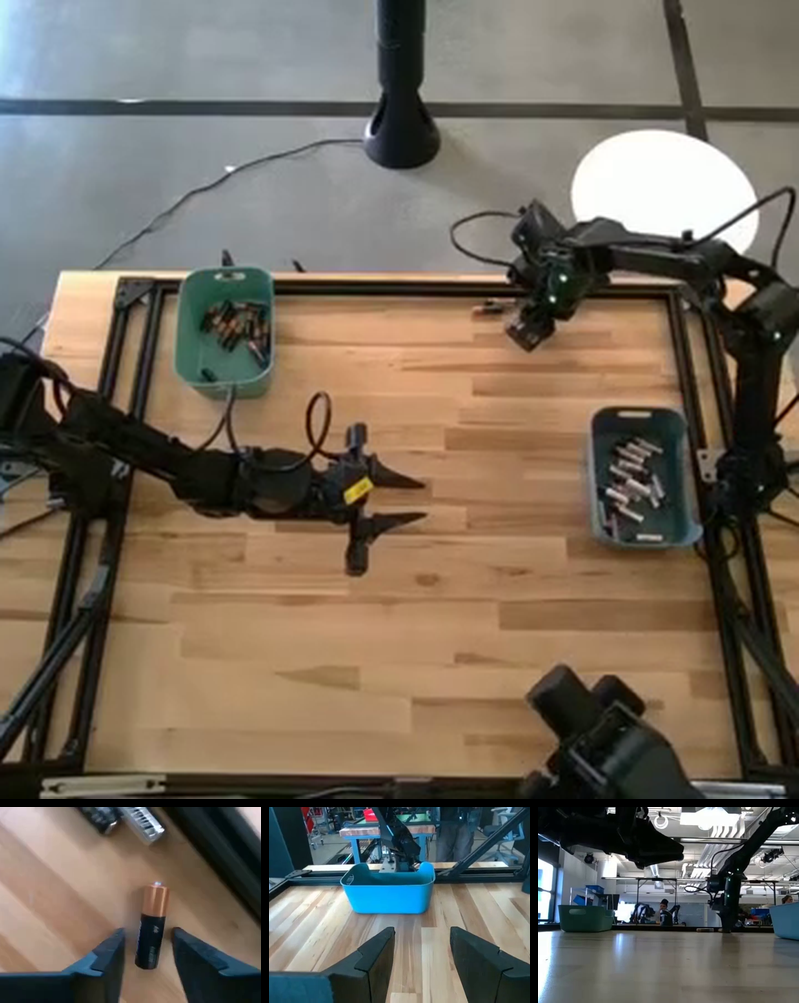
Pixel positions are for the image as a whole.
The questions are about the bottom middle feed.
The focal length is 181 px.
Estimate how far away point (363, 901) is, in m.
0.388
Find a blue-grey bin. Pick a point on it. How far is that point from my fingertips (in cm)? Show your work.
Where the fingertips would meet: at (425, 935), depth ≈ 11.0 cm
Blue-grey bin: at (387, 892), depth ≈ 36.7 cm
Ahead = object depth - fingertip depth = 36.7 - 11.0 = 25.7 cm
Right of the fingertips ≈ -5.2 cm
Down from the fingertips ≈ -4.3 cm
Distance = sqrt(ahead^2 + right^2 + down^2) = sqrt(25.7^2 + (-5.2)^2 + (-4.3)^2) = 26.6 cm
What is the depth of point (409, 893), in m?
0.366
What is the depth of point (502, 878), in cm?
52.4
